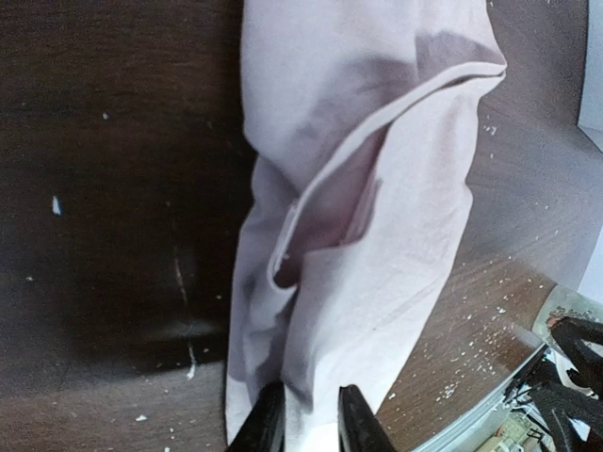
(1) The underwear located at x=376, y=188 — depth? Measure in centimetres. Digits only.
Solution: 8.8
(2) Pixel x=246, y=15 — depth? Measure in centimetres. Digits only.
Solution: 6.1
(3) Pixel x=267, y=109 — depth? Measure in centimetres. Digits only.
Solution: 7.0
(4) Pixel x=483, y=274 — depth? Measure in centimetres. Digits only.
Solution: 17.5
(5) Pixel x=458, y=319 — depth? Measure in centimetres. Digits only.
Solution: 18.1
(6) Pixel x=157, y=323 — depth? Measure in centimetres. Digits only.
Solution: 8.3
